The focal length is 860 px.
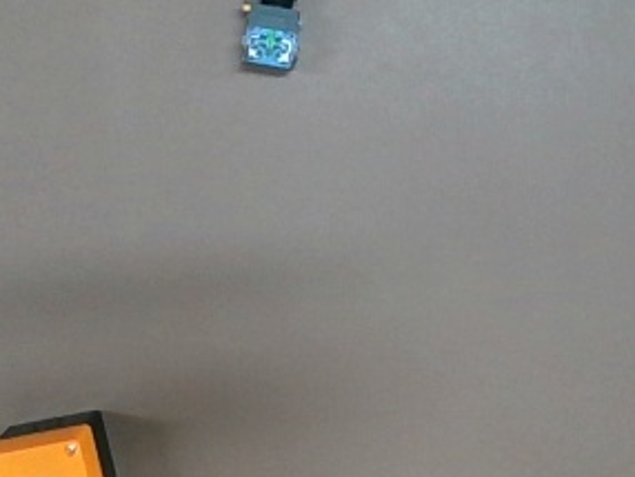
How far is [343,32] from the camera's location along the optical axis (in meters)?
0.589

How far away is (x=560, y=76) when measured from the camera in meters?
0.594

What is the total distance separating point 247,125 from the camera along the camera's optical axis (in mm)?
598

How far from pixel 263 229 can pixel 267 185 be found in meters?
0.032

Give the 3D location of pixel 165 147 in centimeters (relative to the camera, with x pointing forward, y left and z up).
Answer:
(60.0, 10.6, 6.3)

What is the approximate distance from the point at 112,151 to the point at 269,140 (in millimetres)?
110

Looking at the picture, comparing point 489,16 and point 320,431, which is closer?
point 489,16

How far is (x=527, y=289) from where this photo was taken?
2.017 feet

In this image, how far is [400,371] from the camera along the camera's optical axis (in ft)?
2.043

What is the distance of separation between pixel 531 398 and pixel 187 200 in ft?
0.940

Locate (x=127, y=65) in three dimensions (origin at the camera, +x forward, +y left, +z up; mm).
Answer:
(592, 131, 119)

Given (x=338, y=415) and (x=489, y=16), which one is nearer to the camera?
(x=489, y=16)

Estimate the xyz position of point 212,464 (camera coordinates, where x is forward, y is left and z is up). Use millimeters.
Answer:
(632, 78, -168)

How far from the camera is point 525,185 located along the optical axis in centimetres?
60.5

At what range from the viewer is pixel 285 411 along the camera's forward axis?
0.627 metres

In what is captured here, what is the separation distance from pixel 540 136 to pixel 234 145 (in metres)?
0.213

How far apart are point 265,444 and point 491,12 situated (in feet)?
1.137

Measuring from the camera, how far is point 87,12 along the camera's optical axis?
0.586 metres

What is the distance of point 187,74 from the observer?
23.34 inches

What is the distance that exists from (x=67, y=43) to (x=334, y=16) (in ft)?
0.602
